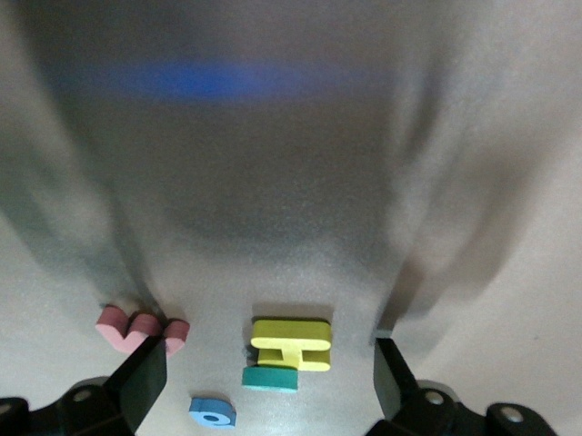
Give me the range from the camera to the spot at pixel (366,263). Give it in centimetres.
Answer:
About 11.3 centimetres
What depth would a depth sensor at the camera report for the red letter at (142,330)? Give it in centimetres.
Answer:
About 14.3 centimetres
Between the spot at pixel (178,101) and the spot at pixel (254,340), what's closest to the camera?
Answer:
The spot at pixel (178,101)
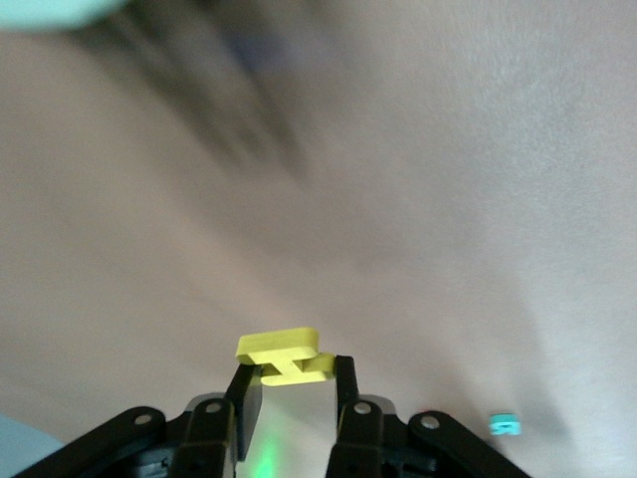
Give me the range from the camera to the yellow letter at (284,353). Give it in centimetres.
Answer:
About 13.7 centimetres
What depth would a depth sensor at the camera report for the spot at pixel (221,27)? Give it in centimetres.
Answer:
About 16.0 centimetres
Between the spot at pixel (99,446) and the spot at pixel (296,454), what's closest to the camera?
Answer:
The spot at pixel (99,446)
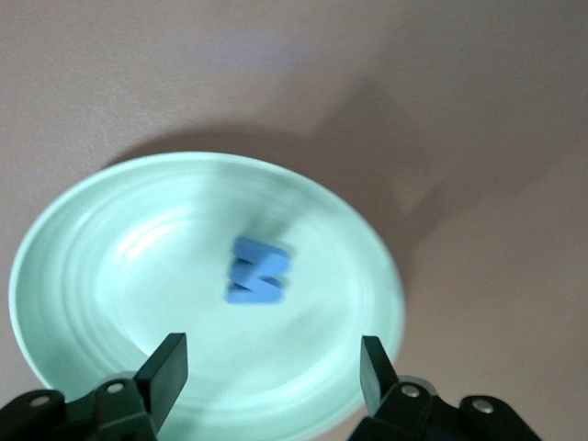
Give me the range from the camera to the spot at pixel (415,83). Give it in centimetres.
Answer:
About 16.4 centimetres
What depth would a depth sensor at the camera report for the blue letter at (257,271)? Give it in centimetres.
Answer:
About 18.9 centimetres
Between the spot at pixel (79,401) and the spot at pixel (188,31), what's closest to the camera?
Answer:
The spot at pixel (79,401)
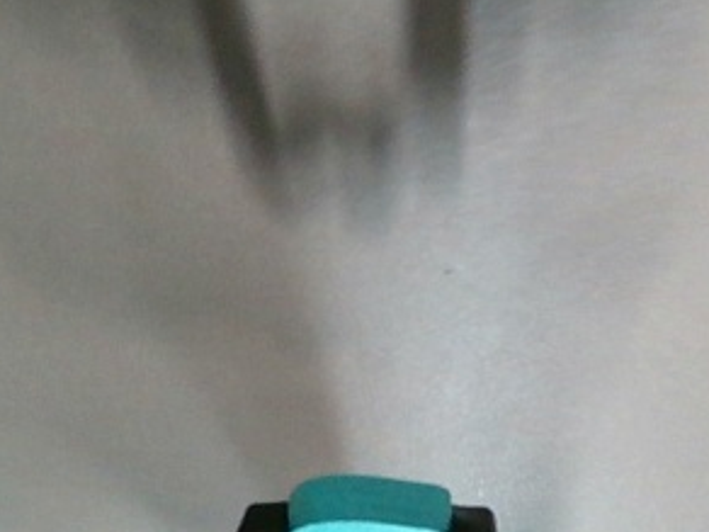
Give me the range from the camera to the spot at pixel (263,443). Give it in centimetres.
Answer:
About 28.2 centimetres
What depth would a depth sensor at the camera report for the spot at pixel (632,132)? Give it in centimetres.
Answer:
About 17.0 centimetres
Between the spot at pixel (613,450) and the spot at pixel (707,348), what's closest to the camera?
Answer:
The spot at pixel (707,348)
